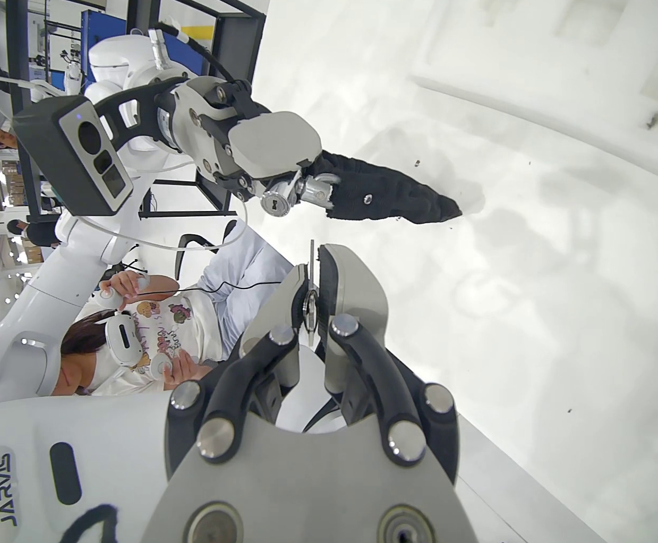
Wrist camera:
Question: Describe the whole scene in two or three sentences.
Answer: Two robot grippers work above a broad white surface, one of them holding a silver metal fitting and a dark fabric item. At the left, a person in a white printed top and light trousers sits with a white headset on and white controllers in their hands. White robot arm parts and dark metal frames fill the area around them.

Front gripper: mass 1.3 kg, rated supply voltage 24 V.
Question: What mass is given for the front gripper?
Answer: 1.3 kg

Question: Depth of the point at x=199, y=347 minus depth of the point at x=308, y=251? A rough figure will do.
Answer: Relative to the camera, the point at x=199, y=347 is deeper than the point at x=308, y=251 by 13 inches.

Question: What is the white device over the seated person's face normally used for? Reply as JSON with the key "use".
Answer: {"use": "viewing virtual or mixed reality"}

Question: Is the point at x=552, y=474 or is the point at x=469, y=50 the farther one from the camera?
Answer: As for the point at x=552, y=474 and the point at x=469, y=50, the farther away is the point at x=552, y=474.

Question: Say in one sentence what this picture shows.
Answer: A grey and black robot gripper holds a thin metal piece over a white surface, while another robot arm holds a silver metal fitting and a black fabric item nearby.

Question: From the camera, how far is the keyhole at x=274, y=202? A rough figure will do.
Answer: The image puts the keyhole at x=274, y=202 at a depth of 6 inches.

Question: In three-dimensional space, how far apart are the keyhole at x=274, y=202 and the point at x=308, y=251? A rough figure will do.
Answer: The 3D distance between the keyhole at x=274, y=202 and the point at x=308, y=251 comes to 16 inches.

